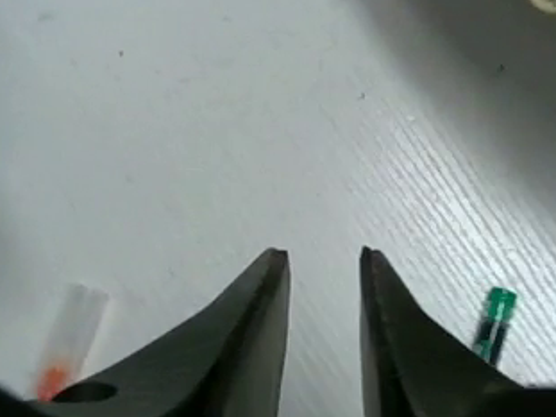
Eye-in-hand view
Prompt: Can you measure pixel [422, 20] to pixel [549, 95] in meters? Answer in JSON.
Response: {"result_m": 0.057}

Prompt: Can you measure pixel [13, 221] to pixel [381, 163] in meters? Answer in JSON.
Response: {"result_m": 0.142}

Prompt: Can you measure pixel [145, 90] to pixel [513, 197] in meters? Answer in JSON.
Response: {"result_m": 0.148}

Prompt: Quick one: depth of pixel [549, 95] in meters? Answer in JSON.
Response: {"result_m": 0.249}

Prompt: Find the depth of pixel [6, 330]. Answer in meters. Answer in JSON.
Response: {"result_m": 0.268}

